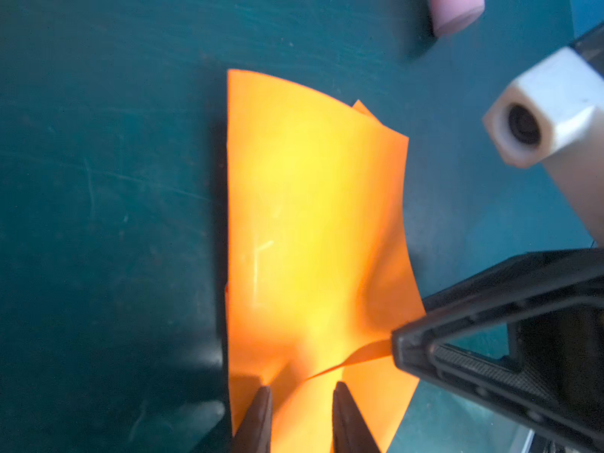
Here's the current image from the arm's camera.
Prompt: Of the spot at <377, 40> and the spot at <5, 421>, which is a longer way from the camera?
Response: The spot at <377, 40>.

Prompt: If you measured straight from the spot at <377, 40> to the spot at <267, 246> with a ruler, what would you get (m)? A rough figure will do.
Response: ~0.12 meters.

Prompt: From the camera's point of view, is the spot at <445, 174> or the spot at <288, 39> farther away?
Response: The spot at <445, 174>.

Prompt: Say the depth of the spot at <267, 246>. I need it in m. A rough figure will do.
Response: ~0.09 meters.

